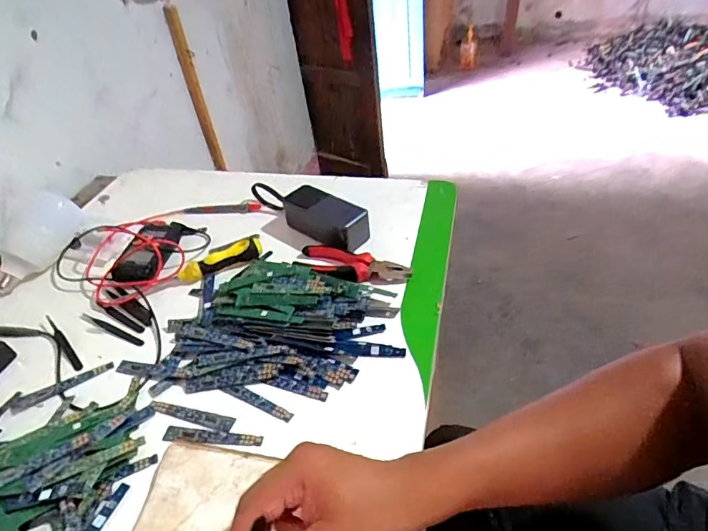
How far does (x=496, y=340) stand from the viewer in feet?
4.392

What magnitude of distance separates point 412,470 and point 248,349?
0.245 m

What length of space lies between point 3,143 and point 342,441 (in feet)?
2.403

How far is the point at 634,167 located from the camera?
76.87 inches

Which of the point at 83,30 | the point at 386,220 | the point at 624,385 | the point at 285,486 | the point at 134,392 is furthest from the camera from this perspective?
the point at 83,30

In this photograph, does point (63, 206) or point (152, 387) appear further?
point (63, 206)

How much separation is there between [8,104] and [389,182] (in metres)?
0.629

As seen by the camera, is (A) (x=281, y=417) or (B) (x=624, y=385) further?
(A) (x=281, y=417)

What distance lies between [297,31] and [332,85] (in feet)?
0.735

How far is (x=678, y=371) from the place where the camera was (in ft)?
1.213

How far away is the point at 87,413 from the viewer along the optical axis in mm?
485

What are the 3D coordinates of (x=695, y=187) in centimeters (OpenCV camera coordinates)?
(129.3, -29.7, 180.0)

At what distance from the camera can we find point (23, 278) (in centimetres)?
65.6

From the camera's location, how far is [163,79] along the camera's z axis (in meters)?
1.107

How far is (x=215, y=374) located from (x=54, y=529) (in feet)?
0.609

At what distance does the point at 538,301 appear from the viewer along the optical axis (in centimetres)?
142.6

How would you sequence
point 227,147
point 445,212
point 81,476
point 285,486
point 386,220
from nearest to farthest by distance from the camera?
point 285,486, point 81,476, point 386,220, point 445,212, point 227,147

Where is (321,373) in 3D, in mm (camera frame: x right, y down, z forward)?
(-34, 114, 504)

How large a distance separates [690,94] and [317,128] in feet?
5.756

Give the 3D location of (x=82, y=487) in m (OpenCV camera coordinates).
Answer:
(-0.242, 0.198, 0.423)

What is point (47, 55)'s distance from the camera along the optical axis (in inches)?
32.35

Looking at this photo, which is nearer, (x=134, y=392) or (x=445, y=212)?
(x=134, y=392)

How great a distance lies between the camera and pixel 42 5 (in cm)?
79.3
